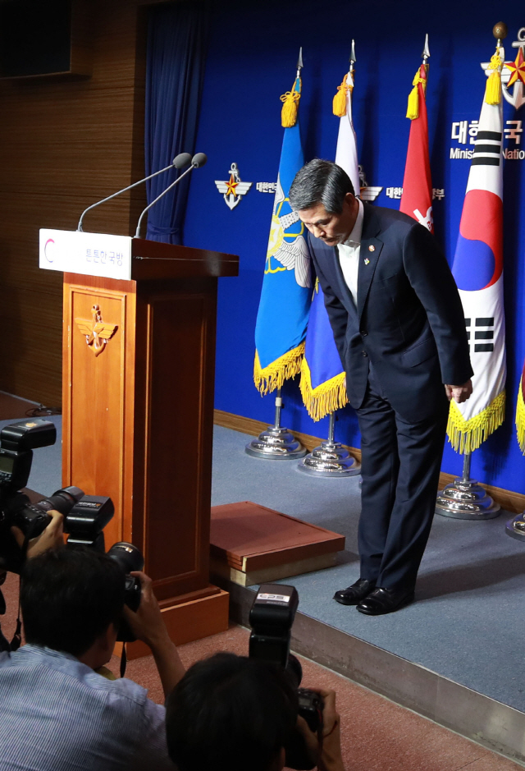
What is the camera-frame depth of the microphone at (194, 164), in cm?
264.3
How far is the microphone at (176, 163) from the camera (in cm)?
262.5
